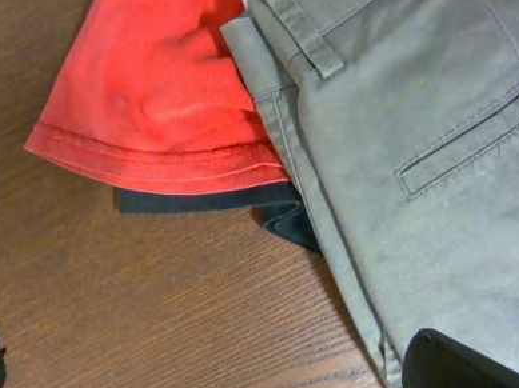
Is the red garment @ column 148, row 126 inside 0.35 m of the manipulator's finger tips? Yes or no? yes
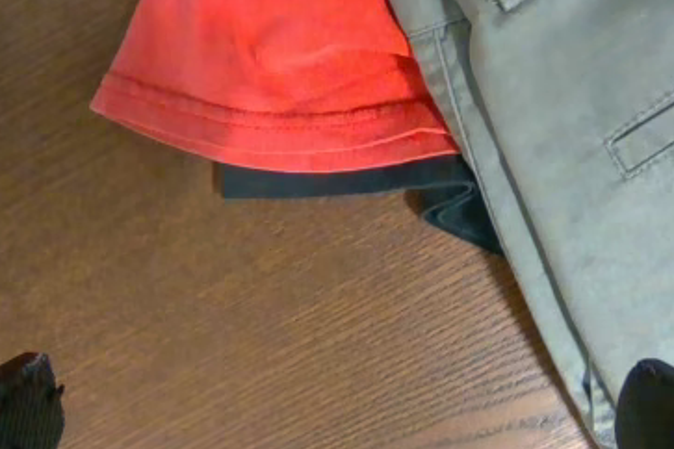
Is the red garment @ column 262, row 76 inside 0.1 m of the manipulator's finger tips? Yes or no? no
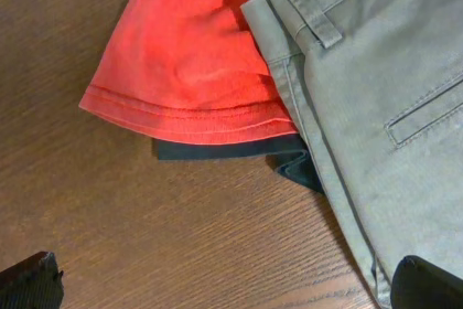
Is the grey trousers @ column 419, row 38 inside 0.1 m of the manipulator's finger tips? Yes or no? no
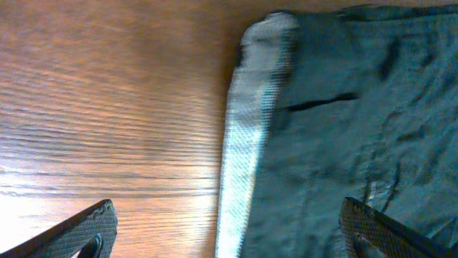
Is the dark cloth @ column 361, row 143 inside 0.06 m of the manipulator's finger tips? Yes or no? no
